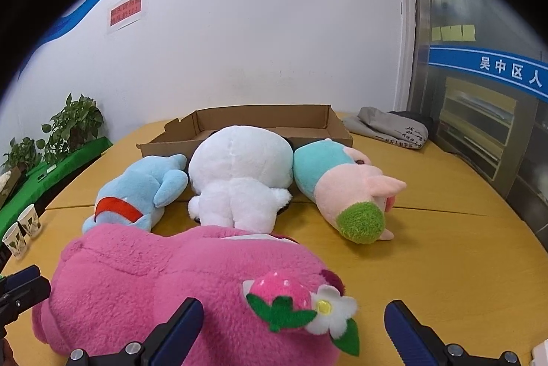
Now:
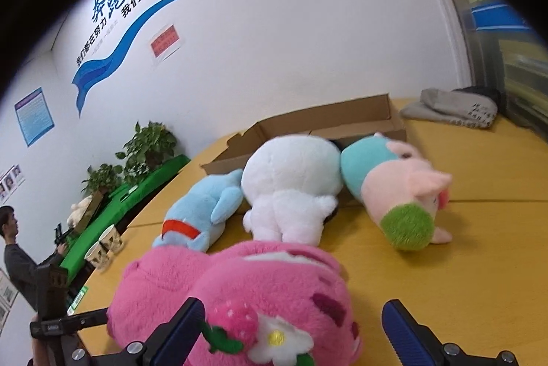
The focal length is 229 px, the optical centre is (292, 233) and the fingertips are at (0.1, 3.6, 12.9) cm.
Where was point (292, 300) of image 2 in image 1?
[308, 275]
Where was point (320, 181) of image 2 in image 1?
[276, 174]
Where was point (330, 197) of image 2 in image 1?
[284, 190]
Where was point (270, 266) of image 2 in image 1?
[269, 244]
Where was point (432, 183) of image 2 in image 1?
[390, 186]
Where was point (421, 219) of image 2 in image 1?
[377, 216]
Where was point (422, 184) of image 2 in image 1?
[380, 186]
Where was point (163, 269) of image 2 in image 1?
[119, 249]
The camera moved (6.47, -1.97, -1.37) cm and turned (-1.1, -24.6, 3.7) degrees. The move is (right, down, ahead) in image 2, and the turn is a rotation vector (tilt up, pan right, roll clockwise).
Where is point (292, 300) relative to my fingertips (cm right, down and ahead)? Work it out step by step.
Same point in image 1: (308, 275)
Lens distortion: small
Without the rotation = (308, 275) rotated by (1.1, 24.6, -3.7) degrees = (420, 271)
Parallax in x = 420 - 292 = 128 px
Pixels from centre = 420 - 292 = 128 px
Depth = (focal length * move right - pixels from centre * move ahead) / parallax = (229 * 6.47 - 128 * (-1.37)) / 128 = (1481.63 - (-175.36)) / 128 = 1656.99 / 128 = 12.9 cm
Right of the camera = (x - centre x) * depth / focal length = (292 - 292) * 12.9 / 229 = 0.0 cm
Down from the camera = (y - centre y) * depth / focal length = (300 - 233) * 12.9 / 229 = 3.8 cm
Offset = (right, down, depth) - fingertips = (0.0, 3.8, 12.9) - (0.1, 3.6, 12.9) = (-0.1, 0.2, 0.0) cm
Would closing now pinch that exact spot? yes
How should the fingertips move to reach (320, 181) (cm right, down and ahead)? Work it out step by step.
Same point in image 1: (276, 174)
Lens distortion: small
Without the rotation = (276, 174) rotated by (1.1, 24.6, -3.7) degrees = (374, 163)
Parallax in x = 374 - 320 = 54 px
Pixels from centre = 374 - 292 = 82 px
Depth = (focal length * move right - pixels from centre * move ahead) / parallax = (229 * 6.47 - 82 * (-1.37)) / 54 = (1481.63 - (-112.34)) / 54 = 1593.97 / 54 = 29.5 cm
Right of the camera ≈ 3.7 cm
Down from the camera ≈ -6.8 cm
Offset = (right, down, depth) - fingertips = (3.7, -6.8, 29.5) - (0.1, 3.6, 12.9) = (3.6, -10.4, 16.6) cm
Would closing now pinch that exact spot? no
